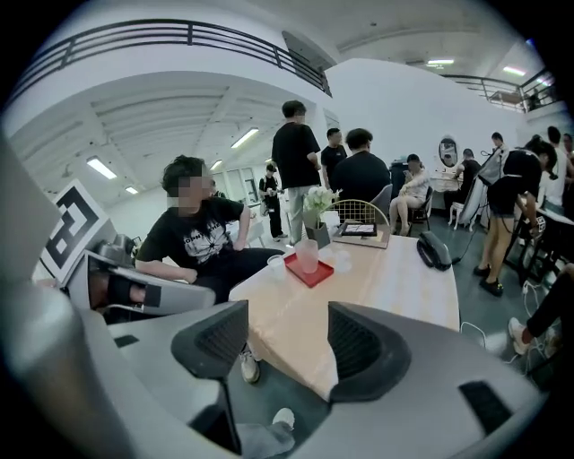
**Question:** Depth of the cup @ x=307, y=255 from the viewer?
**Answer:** 17in

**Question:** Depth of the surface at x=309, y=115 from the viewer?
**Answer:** 89in

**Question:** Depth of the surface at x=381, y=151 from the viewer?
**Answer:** 86in

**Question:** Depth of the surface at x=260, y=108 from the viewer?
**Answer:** 83in

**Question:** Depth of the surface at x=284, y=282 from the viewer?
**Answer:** 17in

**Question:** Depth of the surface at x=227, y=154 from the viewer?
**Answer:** 154in

